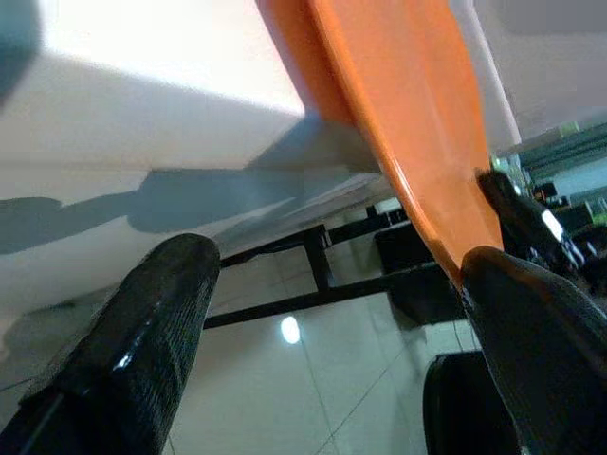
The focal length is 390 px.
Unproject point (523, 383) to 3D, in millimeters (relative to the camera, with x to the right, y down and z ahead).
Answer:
(40, 30, 72)

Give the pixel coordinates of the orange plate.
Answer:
(408,152)

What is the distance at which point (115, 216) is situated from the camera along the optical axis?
0.445 feet

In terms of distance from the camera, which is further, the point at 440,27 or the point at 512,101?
the point at 512,101

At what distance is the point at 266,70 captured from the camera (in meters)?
0.087

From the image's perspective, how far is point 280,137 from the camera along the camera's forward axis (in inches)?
3.95

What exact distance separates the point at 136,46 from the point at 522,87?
348 mm

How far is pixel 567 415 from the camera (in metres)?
0.061

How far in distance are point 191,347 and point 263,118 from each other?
0.052 metres

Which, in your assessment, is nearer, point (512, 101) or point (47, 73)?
point (47, 73)

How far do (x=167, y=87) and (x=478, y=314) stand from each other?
0.270 feet

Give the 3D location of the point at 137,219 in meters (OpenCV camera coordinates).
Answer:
(-0.066, -0.003, 0.148)

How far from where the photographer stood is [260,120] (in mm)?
89

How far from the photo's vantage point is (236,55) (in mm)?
80

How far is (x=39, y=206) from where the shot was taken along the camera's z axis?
0.104 meters

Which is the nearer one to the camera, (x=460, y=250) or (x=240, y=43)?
(x=240, y=43)

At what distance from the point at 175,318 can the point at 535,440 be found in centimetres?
6.9

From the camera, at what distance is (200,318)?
0.278 ft

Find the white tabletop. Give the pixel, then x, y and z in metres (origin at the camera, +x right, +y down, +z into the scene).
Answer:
(142, 105), at (-0.029, -0.021, 0.068)
